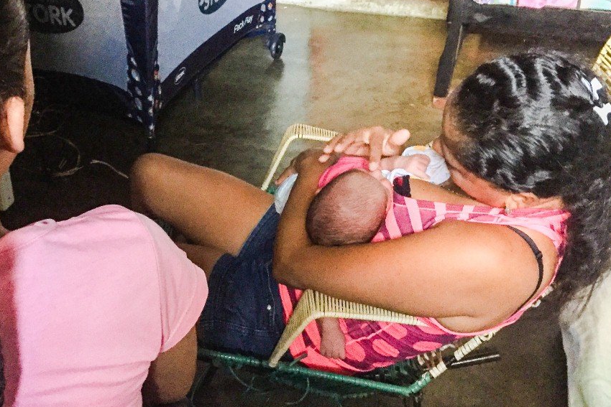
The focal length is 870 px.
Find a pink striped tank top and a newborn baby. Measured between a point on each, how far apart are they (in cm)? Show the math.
Pink striped tank top: at (428, 329), depth ≈ 120.9 cm
Newborn baby: at (356, 211), depth ≈ 122.8 cm
Difference in the image plane ≈ 19.0 cm
Depth difference = 122.8 − 120.9 = 1.9 cm
Distance = √(difference in the image plane² + depth difference²) = √(19.0² + 1.9²) = 19.1 cm
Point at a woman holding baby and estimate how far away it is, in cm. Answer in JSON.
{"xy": [428, 227], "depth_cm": 120.6}
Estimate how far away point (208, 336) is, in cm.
136.0
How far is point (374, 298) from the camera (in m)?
1.174
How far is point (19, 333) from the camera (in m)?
0.844
